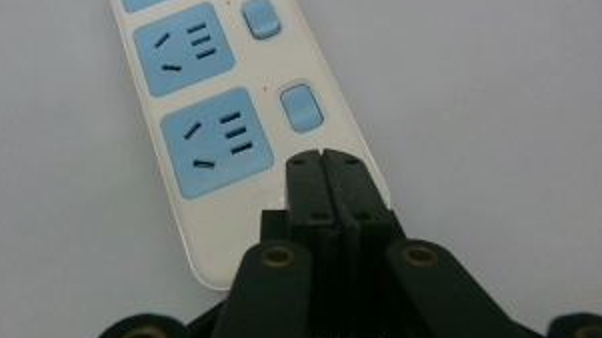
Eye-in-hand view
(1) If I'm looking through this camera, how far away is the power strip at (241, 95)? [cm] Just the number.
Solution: 16.0
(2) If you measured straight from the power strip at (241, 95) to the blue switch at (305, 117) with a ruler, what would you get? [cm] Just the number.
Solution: 2.5
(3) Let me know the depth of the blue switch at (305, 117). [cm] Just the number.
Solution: 15.5
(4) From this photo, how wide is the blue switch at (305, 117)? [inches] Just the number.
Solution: 0.5
